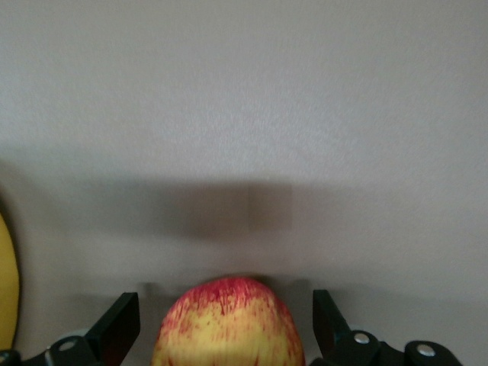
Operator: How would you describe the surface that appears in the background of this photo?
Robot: It is a plain, smooth, light grey surface with soft shadows and faint reflections.
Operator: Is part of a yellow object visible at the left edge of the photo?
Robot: Yes, part of a yellow object is visible there.
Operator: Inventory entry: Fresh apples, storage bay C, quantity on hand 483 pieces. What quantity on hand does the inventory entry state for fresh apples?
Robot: The entry states a quantity of 483 pieces.
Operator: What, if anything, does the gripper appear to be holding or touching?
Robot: Nothing visibly; an apple is between its jaws.
